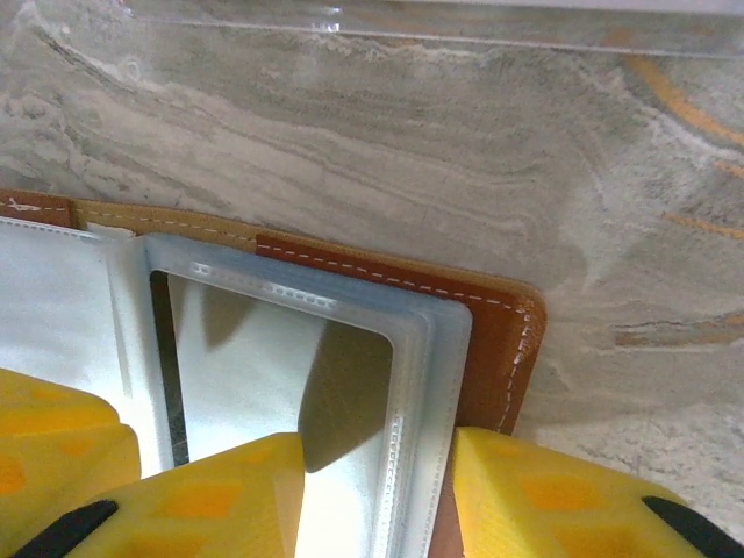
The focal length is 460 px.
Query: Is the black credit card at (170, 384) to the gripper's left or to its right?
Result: Left
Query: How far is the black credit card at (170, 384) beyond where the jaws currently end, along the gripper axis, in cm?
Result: 2.0 centimetres
